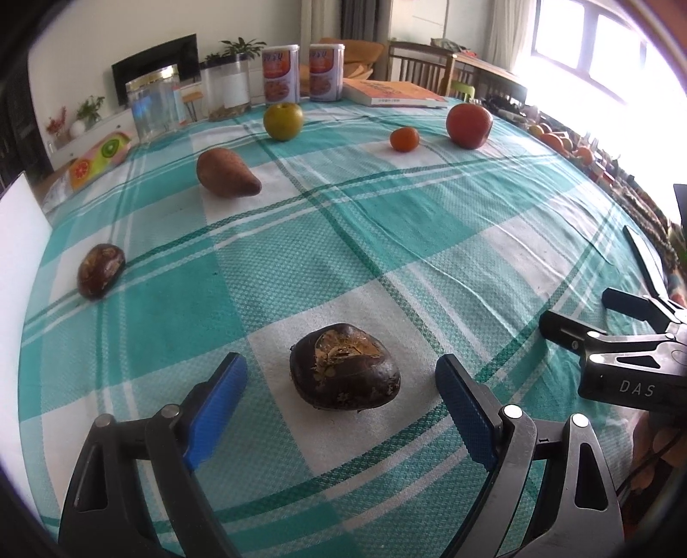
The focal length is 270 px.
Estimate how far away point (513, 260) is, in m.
0.167
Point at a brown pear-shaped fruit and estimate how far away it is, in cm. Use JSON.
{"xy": [226, 173], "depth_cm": 17.7}
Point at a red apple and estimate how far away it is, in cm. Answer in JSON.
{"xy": [468, 126], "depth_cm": 26.6}
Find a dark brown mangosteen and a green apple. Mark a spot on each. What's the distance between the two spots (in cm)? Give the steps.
Dark brown mangosteen: pixel (345, 372), depth: about 8.7 cm
Green apple: pixel (282, 122), depth: about 25.0 cm
Gap across the image: about 22.0 cm
Depth gap = 25.0 - 8.7 = 16.3 cm
Straight-line distance = sqrt(gap across the image^2 + depth gap^2) = sqrt(22.0^2 + 16.3^2) = 27.4 cm
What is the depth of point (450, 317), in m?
0.135
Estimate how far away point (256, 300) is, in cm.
13.8
